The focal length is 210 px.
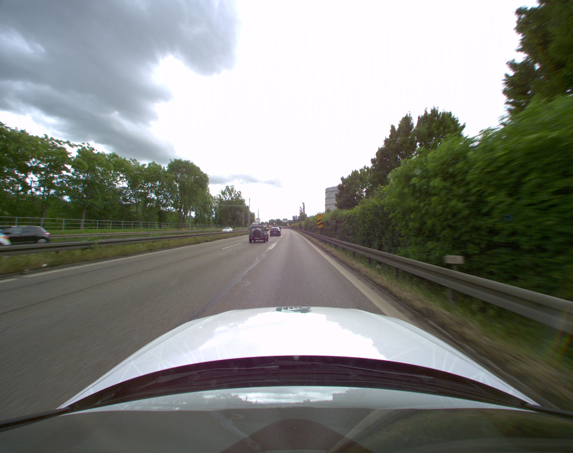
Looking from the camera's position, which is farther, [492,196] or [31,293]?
[31,293]

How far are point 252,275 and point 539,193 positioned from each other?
21.0ft

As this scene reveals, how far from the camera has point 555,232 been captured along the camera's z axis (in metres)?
2.70

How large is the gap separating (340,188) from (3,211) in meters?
43.0

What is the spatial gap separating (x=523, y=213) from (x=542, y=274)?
0.86m

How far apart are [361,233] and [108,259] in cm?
1230

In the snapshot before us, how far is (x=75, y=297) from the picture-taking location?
475 centimetres

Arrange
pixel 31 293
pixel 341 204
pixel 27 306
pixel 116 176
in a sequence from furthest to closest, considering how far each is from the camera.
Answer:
pixel 116 176
pixel 341 204
pixel 31 293
pixel 27 306

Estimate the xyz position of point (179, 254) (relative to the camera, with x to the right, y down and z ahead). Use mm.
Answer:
(-6249, 1644, 12035)

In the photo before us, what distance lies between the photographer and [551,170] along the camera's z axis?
2.83 m

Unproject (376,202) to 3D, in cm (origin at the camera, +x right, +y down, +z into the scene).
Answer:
(349, -93, 875)

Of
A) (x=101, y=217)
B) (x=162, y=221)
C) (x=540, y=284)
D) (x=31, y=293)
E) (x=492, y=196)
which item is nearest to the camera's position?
(x=540, y=284)

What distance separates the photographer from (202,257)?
11085mm

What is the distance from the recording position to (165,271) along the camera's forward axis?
753 cm

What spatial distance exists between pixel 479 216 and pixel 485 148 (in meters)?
1.15

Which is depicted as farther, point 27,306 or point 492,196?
point 27,306

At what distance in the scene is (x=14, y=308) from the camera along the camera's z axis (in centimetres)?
416

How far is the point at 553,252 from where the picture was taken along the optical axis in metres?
2.97

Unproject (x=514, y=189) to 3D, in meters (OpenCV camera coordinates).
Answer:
(3.30, -0.52, 3.16)

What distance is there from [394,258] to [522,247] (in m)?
2.45

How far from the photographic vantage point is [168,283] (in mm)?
5865

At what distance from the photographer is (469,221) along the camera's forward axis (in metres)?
3.87

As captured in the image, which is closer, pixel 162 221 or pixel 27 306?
pixel 27 306
